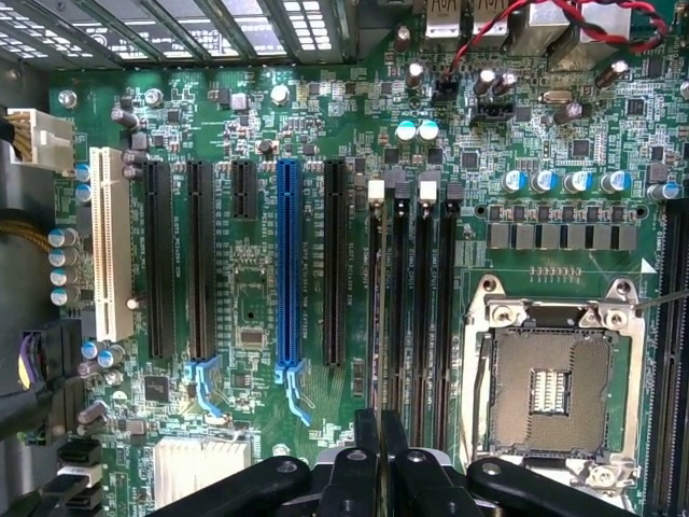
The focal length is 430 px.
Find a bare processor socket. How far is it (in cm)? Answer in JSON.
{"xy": [560, 377], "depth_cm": 18.6}
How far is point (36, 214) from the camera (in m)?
0.195
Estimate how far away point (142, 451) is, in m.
0.209
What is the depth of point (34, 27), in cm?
15.5
